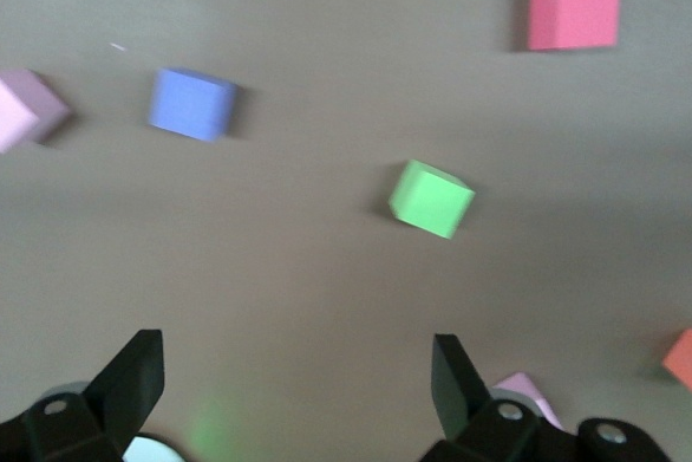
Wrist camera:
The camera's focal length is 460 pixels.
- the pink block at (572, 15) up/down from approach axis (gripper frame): 0.203 m up
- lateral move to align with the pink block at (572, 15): 0.253 m right
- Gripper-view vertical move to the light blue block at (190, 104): Up
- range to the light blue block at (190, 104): 0.459 m
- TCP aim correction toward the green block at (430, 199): 0.122 m right; 0.016 m up
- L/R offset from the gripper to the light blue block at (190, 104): 0.127 m left
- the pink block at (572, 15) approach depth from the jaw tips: 0.306 m
